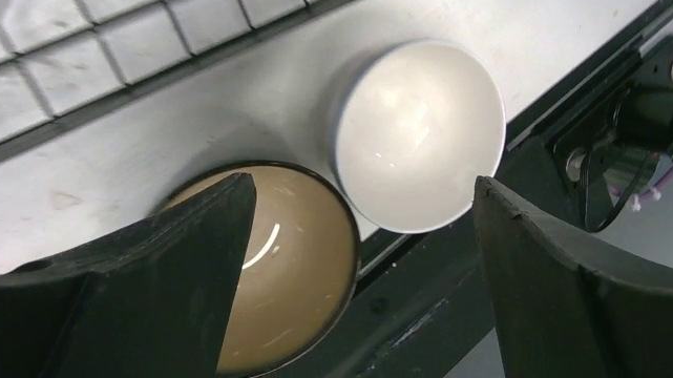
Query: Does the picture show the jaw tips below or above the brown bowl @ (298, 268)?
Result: Above
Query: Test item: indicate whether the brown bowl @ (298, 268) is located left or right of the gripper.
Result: Left
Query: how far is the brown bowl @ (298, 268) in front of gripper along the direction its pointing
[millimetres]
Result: ~32 millimetres
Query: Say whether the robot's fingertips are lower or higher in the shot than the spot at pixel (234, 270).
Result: Higher
